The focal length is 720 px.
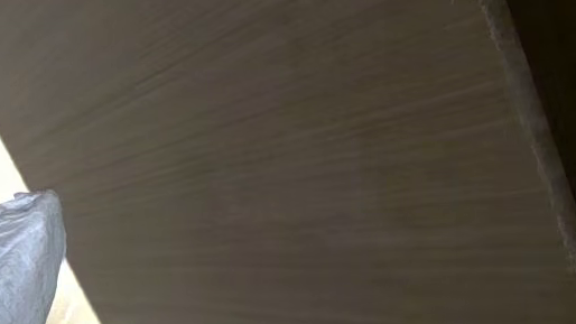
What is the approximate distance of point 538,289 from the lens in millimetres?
116

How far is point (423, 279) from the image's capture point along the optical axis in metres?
0.14

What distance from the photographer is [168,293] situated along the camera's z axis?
0.751ft

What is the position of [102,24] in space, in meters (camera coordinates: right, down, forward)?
(-0.046, -0.034, 0.187)

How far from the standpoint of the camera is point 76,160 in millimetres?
239

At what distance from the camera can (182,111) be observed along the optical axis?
175 mm

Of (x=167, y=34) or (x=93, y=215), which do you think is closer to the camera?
(x=167, y=34)

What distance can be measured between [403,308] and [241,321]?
0.07 meters

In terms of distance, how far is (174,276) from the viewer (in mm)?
220

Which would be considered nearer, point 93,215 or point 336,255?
point 336,255

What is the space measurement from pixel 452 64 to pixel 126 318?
0.20 m

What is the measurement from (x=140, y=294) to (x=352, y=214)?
0.13m

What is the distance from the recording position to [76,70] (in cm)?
20.9

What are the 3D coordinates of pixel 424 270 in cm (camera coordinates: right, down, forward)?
(2.6, 2.1, 13.5)

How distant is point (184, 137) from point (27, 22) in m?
0.08

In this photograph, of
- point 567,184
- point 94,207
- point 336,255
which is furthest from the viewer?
point 94,207

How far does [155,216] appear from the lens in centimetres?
21.2

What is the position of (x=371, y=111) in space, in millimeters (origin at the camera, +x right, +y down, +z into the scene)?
(15, -8, 128)

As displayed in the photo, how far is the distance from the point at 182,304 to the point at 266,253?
0.206 feet

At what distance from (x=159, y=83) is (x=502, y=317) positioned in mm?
97

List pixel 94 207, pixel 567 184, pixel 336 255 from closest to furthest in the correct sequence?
pixel 567 184 < pixel 336 255 < pixel 94 207

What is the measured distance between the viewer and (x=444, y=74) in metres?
0.11

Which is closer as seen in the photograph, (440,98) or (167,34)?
(440,98)
